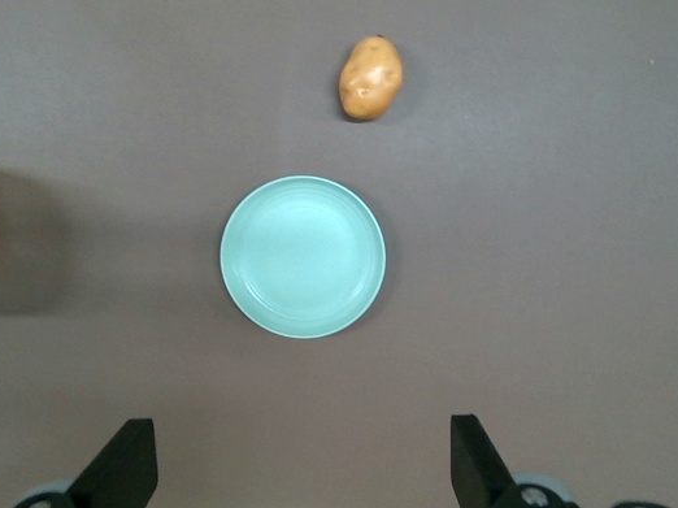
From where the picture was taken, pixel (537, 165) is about 60.4 cm away.
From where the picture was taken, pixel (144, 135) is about 60.5 cm away.
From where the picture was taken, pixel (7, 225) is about 62.6 cm away.
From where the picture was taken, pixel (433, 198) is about 61.3 cm away.
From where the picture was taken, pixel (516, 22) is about 57.7 cm away.
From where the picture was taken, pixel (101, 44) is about 58.7 cm away.
